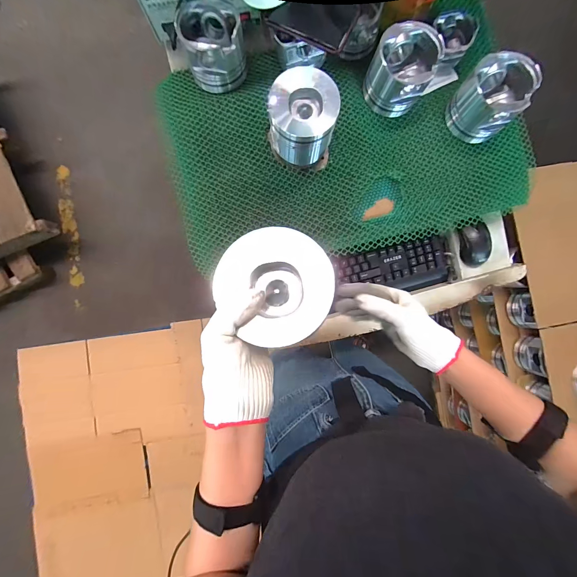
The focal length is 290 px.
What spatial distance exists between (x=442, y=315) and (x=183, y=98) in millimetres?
1102

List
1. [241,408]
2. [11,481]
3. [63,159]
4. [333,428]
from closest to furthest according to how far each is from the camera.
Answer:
[241,408]
[333,428]
[63,159]
[11,481]

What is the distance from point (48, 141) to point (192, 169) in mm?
1257

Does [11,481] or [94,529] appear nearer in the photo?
[94,529]

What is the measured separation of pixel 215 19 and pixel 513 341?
105.9 centimetres

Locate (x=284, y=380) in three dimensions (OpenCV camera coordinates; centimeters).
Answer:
(-0.8, 20.9, 66.9)

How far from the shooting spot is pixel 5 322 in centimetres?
129.9

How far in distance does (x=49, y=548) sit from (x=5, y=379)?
72.5cm

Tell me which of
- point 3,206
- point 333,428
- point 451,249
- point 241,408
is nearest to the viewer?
point 241,408

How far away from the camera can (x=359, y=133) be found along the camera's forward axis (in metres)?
0.58

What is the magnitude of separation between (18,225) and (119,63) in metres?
1.22

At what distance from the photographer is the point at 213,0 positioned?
51.7 cm

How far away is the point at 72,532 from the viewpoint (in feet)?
3.78

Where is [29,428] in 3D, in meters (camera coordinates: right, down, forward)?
(-0.985, 0.533, 1.118)

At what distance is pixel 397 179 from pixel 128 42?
1960 millimetres

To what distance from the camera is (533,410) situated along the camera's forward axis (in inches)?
12.67

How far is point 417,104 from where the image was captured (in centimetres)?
58.7

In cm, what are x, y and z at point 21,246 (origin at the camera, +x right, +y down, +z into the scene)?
(-107.7, -17.1, 118.6)

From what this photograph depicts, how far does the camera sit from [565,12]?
3.640 ft

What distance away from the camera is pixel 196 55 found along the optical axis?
1.729 ft

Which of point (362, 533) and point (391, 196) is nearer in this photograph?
point (362, 533)

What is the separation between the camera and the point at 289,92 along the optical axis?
0.44 metres

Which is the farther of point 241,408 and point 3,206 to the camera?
point 3,206
